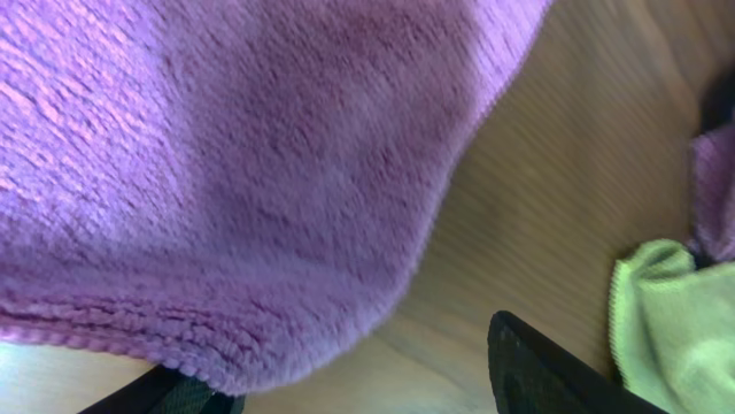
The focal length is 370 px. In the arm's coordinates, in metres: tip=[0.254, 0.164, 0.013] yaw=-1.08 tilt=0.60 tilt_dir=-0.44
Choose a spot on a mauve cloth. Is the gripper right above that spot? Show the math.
Mauve cloth: at (238, 131)
Where the gripper would land: (329, 314)
Offset right in the image ≈ -0.026 m
Offset up in the image ≈ 0.053 m
Image right, in the arm's axes = (cos(yaw), sin(yaw)) = (cos(-1.08), sin(-1.08)) = (0.471, -0.882)
Image up, in the arm's axes = (-sin(yaw), cos(yaw)) = (0.882, 0.471)
Move = offset right × image right + offset up × image up = -0.026 × (0.471, -0.882) + 0.053 × (0.882, 0.471) = (0.034, 0.048) m
Target = tip + move = (0.254, 0.164) + (0.034, 0.048) = (0.288, 0.212) m
Length of the move = √(0.034² + 0.048²) = 0.059 m
Lined up (within 0.02 m)? 0.059 ≥ 0.02, so no
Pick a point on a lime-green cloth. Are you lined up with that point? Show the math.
Lime-green cloth: at (672, 299)
Where the gripper would land: (329, 314)
Offset right in the image ≈ 0.185 m
Offset up in the image ≈ -0.022 m (measured parallel to the ground, though from here the point appears above the landing spot)
Image right, in the arm's axes = (cos(yaw), sin(yaw)) = (cos(-1.08), sin(-1.08)) = (0.471, -0.882)
Image up, in the arm's axes = (-sin(yaw), cos(yaw)) = (0.882, 0.471)
Move = offset right × image right + offset up × image up = 0.185 × (0.471, -0.882) + (-0.022) × (0.882, 0.471) = (0.068, -0.174) m
Target = tip + move = (0.254, 0.164) + (0.068, -0.174) = (0.322, -0.010) m
Length of the move = √(0.068² + (-0.174)²) = 0.187 m
Lined up (within 0.02 m)? 0.187 ≥ 0.02, so no
